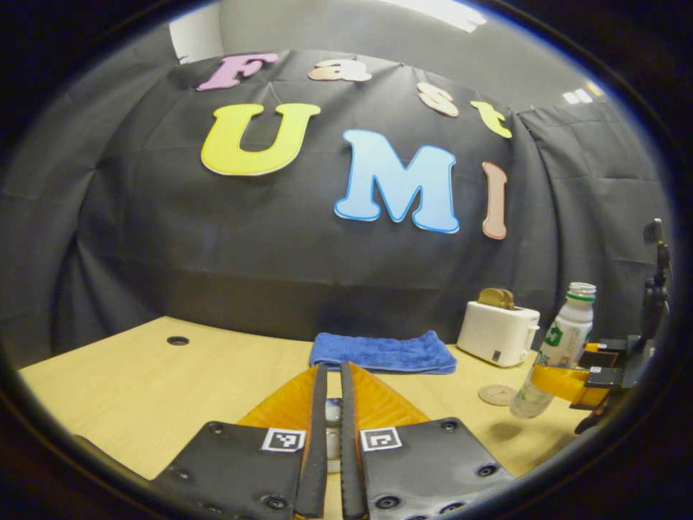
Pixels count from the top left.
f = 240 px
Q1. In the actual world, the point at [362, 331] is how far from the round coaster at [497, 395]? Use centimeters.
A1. 42 centimeters

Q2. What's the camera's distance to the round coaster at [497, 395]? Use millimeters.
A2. 311 millimeters

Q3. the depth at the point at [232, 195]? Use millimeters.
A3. 534 millimeters

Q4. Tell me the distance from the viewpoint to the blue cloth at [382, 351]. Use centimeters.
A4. 51 centimeters

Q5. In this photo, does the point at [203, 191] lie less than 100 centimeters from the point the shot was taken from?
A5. yes

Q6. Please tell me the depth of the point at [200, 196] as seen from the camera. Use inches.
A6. 20 inches

